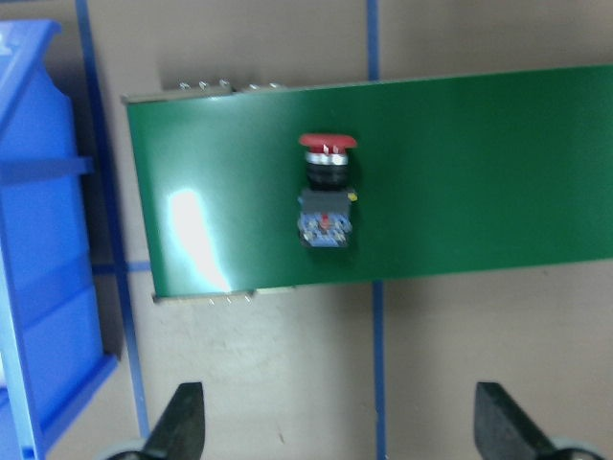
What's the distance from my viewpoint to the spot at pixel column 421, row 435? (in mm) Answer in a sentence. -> The spot at pixel column 421, row 435 lies at roughly 459 mm from the camera.
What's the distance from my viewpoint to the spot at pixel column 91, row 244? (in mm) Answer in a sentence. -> The spot at pixel column 91, row 244 lies at roughly 411 mm from the camera.
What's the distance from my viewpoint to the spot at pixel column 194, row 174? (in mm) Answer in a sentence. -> The spot at pixel column 194, row 174 lies at roughly 331 mm from the camera.
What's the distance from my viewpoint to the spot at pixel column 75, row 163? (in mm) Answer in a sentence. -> The spot at pixel column 75, row 163 lies at roughly 360 mm from the camera.
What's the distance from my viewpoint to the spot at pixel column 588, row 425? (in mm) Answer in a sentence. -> The spot at pixel column 588, row 425 lies at roughly 460 mm from the camera.
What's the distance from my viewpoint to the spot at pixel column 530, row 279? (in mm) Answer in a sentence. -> The spot at pixel column 530, row 279 lies at roughly 426 mm from the camera.
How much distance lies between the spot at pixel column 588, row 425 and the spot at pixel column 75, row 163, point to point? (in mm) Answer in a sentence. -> The real-world distance between the spot at pixel column 588, row 425 and the spot at pixel column 75, row 163 is approximately 554 mm.
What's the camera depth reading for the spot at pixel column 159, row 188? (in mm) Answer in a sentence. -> The distance from the camera to the spot at pixel column 159, row 188 is 332 mm.
